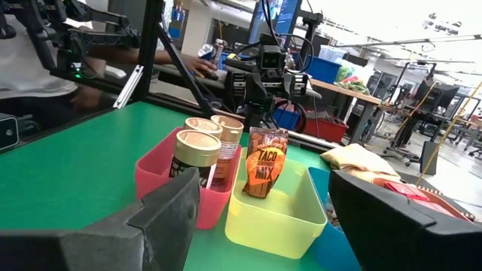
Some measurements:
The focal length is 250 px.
[INFO] gripper advance to level with the jars at (x=197, y=153) (mm): 163
[INFO] gripper advance to level with the packet at (x=265, y=172) (mm): 255
